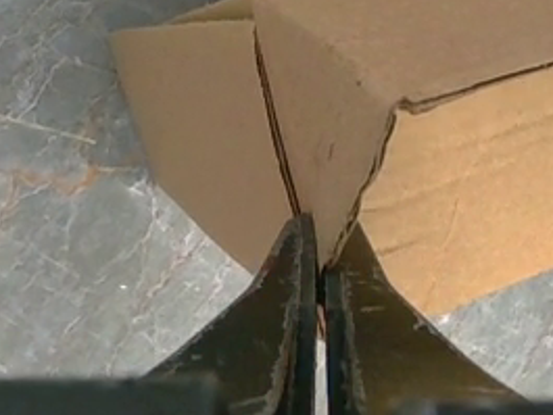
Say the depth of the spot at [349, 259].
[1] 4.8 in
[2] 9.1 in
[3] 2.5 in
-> 1
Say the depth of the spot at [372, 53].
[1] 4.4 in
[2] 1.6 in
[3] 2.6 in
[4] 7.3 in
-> 1
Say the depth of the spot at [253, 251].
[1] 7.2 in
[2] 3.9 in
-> 1
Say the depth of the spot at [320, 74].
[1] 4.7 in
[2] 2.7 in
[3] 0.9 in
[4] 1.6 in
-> 1
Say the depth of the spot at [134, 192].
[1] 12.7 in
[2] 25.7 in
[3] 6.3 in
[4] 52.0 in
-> 1
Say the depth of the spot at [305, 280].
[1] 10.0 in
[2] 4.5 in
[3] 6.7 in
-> 2
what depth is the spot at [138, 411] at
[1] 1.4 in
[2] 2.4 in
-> 1
